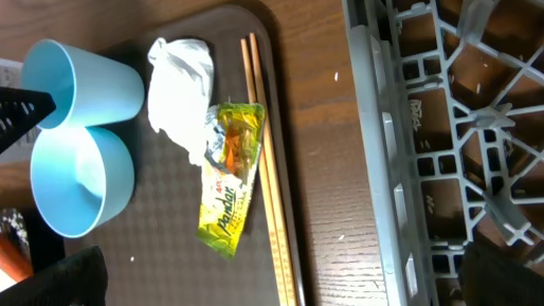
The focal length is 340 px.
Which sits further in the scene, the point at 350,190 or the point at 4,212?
the point at 4,212

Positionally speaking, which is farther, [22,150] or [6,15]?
[6,15]

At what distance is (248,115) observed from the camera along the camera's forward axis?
26.9cm

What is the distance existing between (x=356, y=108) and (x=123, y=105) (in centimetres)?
21.8

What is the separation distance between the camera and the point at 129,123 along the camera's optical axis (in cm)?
36.9

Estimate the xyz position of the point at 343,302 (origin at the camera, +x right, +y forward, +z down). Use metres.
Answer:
(0.059, 0.280, 0.122)

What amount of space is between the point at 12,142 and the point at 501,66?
1.131 feet

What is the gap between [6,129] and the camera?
0.261 m

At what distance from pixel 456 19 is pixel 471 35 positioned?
0.040 m

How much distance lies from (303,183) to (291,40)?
12.0cm

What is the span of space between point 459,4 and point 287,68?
0.134m

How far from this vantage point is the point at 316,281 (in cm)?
28.9

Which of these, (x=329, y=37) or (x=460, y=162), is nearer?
(x=460, y=162)

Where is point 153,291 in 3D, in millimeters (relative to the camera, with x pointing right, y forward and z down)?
(-125, 371, 147)

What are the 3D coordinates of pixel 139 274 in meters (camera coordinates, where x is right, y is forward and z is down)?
(-0.144, 0.379, 0.132)

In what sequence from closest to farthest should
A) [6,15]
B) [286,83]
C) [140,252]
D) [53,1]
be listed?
1. [286,83]
2. [140,252]
3. [53,1]
4. [6,15]

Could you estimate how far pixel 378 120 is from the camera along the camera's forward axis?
0.531 feet

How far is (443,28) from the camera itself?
0.219m

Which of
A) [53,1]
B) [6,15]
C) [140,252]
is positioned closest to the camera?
[140,252]

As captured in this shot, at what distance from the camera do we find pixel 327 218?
0.281m

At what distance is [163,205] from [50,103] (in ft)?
0.453

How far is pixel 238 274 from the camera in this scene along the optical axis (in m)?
0.320

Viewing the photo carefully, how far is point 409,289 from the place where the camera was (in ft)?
0.542
